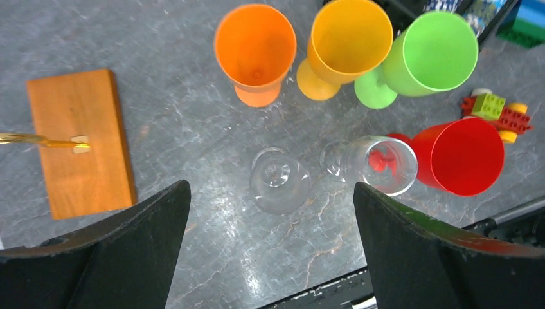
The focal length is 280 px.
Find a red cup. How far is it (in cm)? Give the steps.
Pixel: (459, 149)
Edges: (443, 124), (457, 194)
Span in pixels = √((457 - 443)² + (194 - 124)²) = 71 px
Actual span ≈ 7.8 cm
Distance from the camera = focal length · actual span / span in pixels = 280 · 7.8 / 71 = 30.8 cm
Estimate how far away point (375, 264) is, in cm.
11.9
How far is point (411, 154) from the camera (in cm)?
27.5
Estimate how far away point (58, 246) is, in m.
0.070
